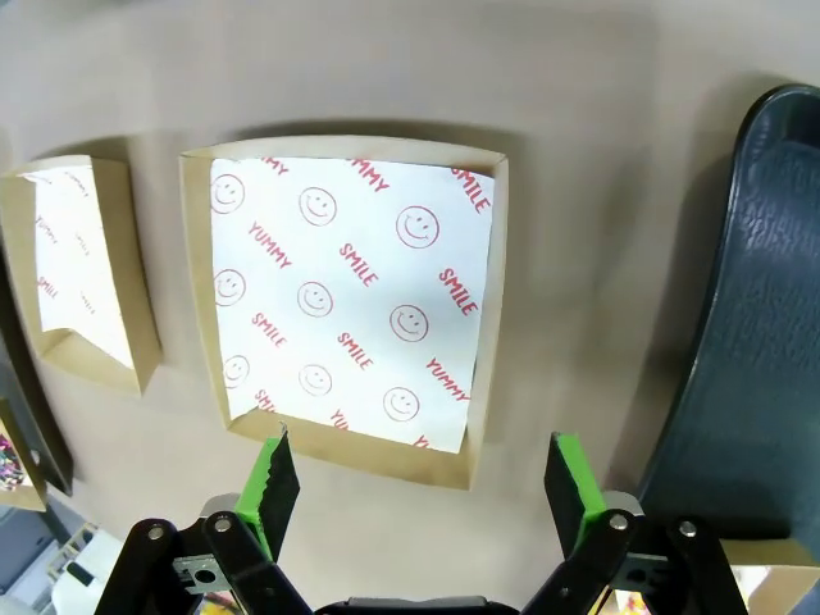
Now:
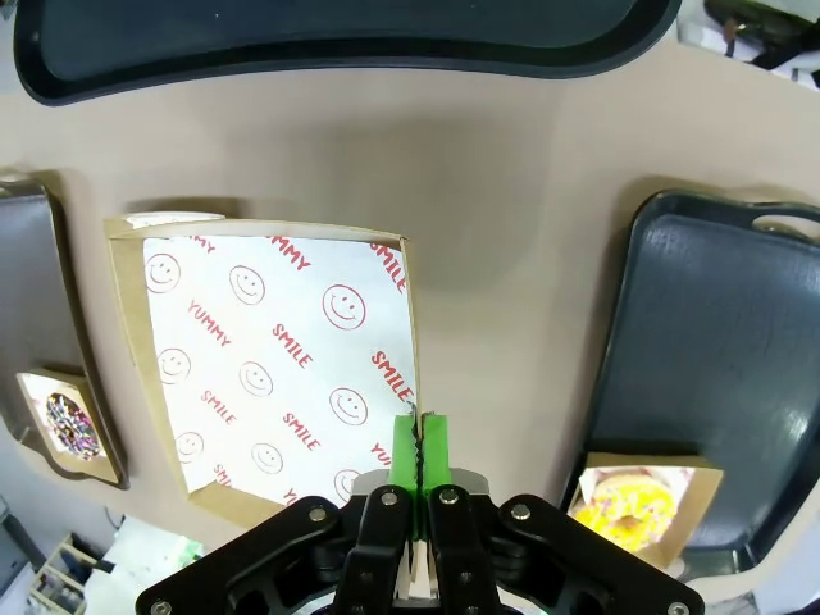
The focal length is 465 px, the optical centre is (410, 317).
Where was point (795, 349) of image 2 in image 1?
out of view
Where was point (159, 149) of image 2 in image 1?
[56, 83]
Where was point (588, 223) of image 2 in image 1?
[656, 146]
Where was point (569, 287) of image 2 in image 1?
[622, 265]
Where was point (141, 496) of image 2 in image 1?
[92, 502]
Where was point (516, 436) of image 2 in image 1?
[524, 501]
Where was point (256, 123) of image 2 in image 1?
[145, 28]
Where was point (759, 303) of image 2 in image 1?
out of view
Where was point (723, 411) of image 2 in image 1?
out of view
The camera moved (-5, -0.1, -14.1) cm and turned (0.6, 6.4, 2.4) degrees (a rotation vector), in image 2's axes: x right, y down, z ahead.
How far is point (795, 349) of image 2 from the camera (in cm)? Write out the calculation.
Same point in image 1: out of view, so can't triangulate
Depth by eye ≈ 29.6 cm
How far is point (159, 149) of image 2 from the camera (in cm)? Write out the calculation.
Same point in image 1: (56, 83)
Lens distortion: too large to triangulate
Depth by eye ≈ 32.1 cm
